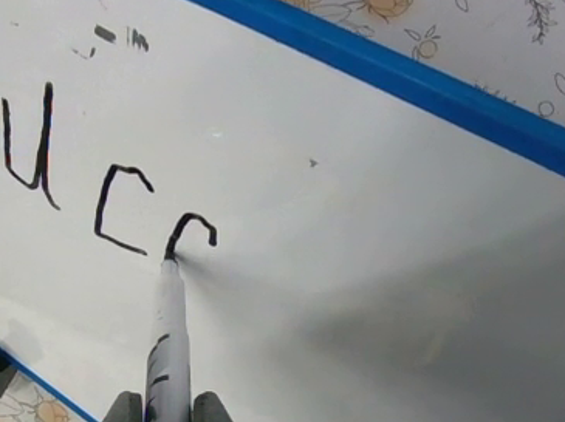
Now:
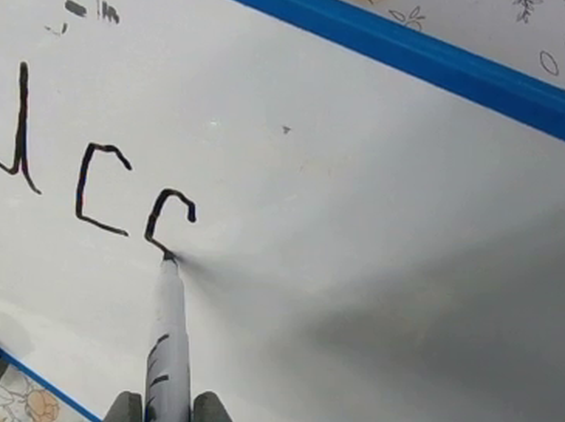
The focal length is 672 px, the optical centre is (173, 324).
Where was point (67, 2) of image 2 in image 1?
[96, 27]
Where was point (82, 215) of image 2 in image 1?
[101, 233]
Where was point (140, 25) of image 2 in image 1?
[167, 53]
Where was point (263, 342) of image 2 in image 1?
[285, 363]
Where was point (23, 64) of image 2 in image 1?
[49, 84]
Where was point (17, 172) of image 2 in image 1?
[37, 187]
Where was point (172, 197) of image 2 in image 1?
[194, 221]
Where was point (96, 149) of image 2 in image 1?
[119, 170]
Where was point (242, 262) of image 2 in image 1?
[267, 285]
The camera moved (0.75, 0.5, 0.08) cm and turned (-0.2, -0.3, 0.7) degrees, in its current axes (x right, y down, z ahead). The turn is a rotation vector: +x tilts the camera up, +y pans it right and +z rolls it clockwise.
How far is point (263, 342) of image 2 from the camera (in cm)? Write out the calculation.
Match in image 1: (285, 363)
Lens distortion: small
Corrected for the turn = (285, 363) rotated by (0.2, 0.3, -0.7) degrees = (289, 359)
Parallax in x = 289 − 263 = 26 px
Pixels from centre = 289 − 173 = 116 px
Depth = (focal length × move right − pixels from centre × move ahead) ÷ parallax = (672 × 0.75 − 116 × 0.08) ÷ 26 = (504 − 9.28) ÷ 26 = 494.72 ÷ 26 = 19.0 cm
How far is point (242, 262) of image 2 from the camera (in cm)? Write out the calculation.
Match in image 1: (267, 285)
Lens distortion: small
Corrected for the turn = (267, 285) rotated by (0.2, 0.3, -0.7) degrees = (270, 281)
Parallax in x = 270 − 242 = 28 px
Pixels from centre = 270 − 173 = 97 px
Depth = (focal length × move right − pixels from centre × move ahead) ÷ parallax = (672 × 0.75 − 97 × 0.08) ÷ 28 = (504 − 7.76) ÷ 28 = 496.24 ÷ 28 = 17.7 cm
